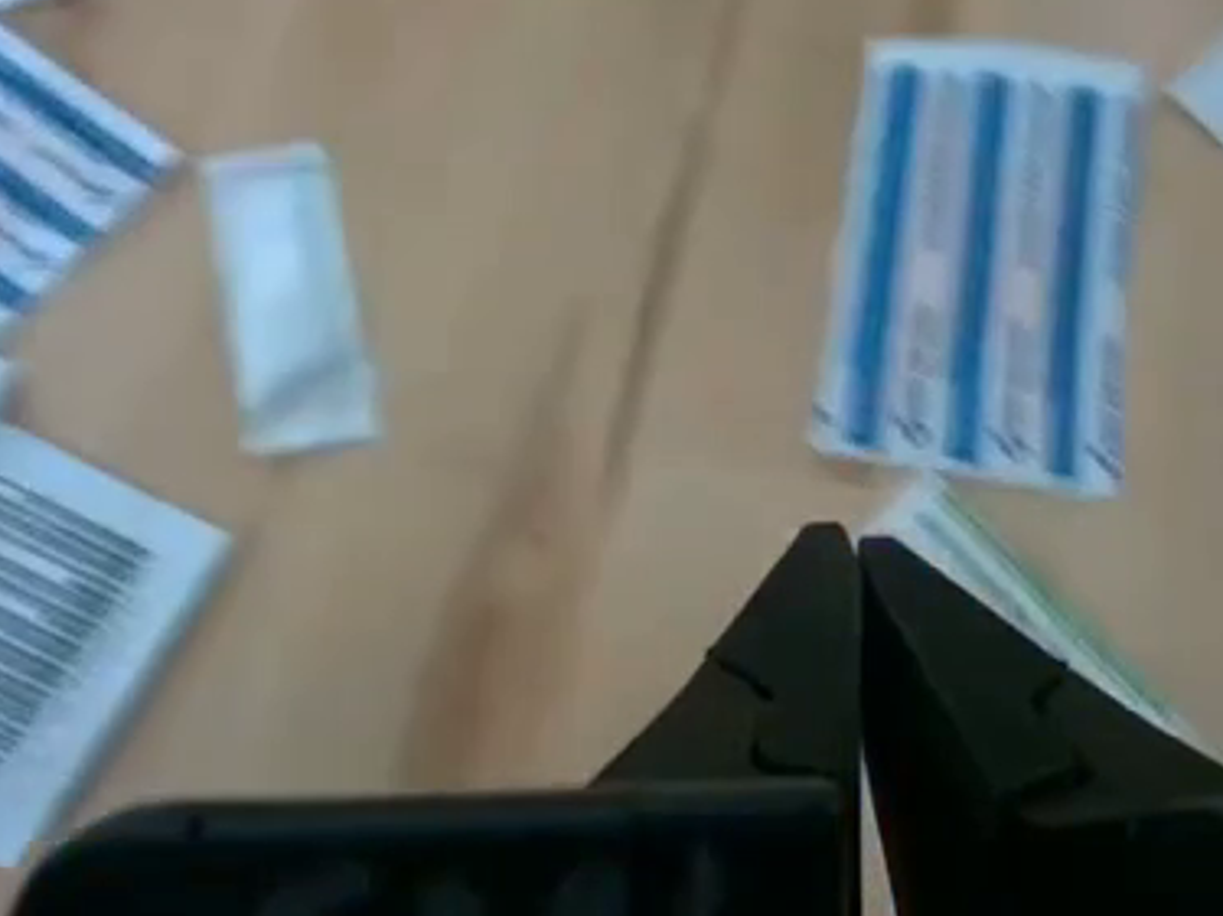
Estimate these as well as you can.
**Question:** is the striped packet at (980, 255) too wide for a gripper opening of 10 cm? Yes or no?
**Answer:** No.

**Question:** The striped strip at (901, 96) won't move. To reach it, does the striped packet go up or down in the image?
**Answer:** up

